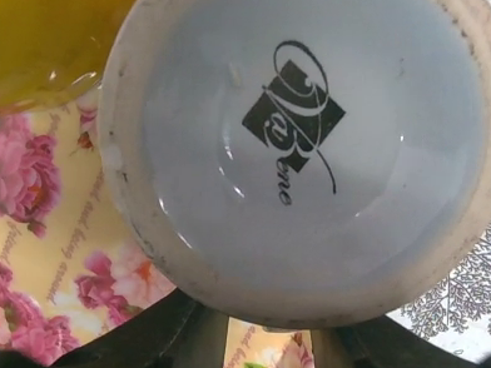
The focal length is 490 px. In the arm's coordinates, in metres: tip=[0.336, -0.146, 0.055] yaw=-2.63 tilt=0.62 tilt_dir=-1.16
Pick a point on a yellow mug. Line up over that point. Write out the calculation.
Yellow mug: at (8, 0)
Spot straight below the gripper: (262, 235)
Error right in the image: about -0.049 m
Error up in the image: about 0.070 m
Image right, in the arm's axes = (cos(yaw), sin(yaw)) = (cos(-2.63), sin(-2.63)) = (-0.872, -0.490)
Image up, in the arm's axes = (-sin(yaw), cos(yaw)) = (0.490, -0.872)
Move = error right * image right + error up * image up = -0.049 * (-0.872, -0.490) + 0.070 * (0.490, -0.872) = (0.077, -0.037) m
Target = tip + move = (0.336, -0.146) + (0.077, -0.037) = (0.413, -0.183) m
Length of the move = sqrt(0.077^2 + (-0.037)^2) = 0.085 m
Already lined up (within 0.02 m)? 0.085 >= 0.02, so no
